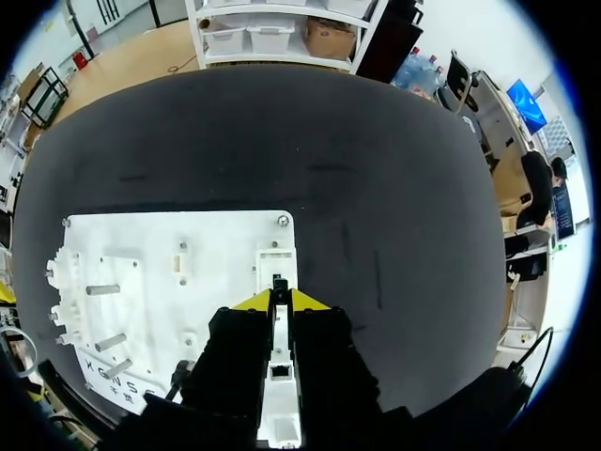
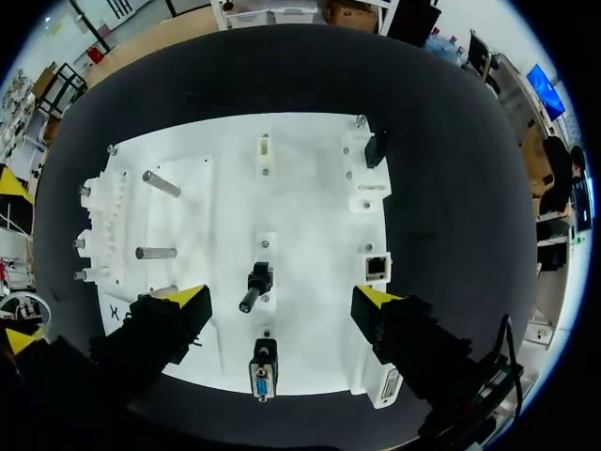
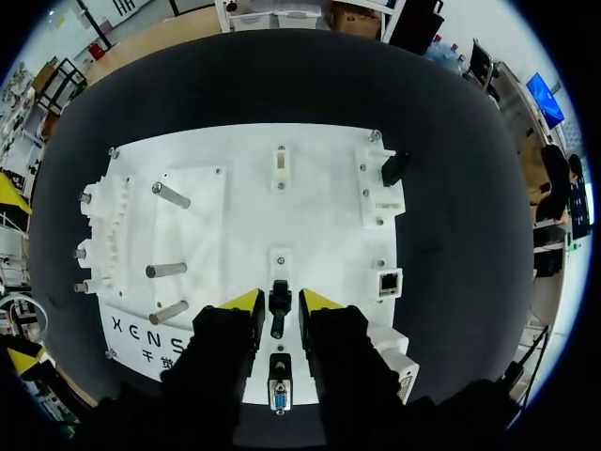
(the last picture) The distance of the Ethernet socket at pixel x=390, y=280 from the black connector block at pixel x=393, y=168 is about 78 mm.
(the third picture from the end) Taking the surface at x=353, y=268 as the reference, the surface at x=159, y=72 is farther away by 834 mm.
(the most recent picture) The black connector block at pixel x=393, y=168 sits 113 mm from the camera.
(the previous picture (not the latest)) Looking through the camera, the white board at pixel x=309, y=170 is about 154 mm away.
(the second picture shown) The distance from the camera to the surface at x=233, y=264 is 143 mm.
